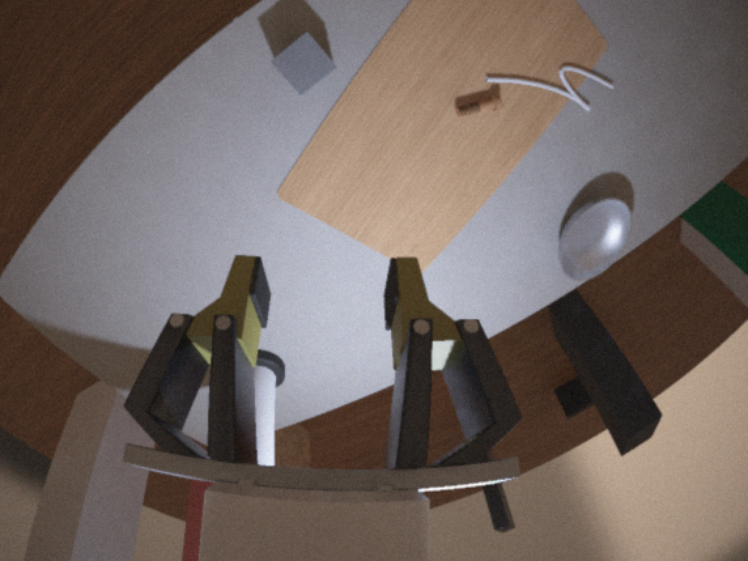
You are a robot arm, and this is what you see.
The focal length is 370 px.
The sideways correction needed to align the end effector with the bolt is 154mm to the right.
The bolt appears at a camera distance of 352mm.
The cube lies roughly 245mm from the fingertips.
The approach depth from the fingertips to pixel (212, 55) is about 277mm.
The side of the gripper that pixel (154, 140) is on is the left.
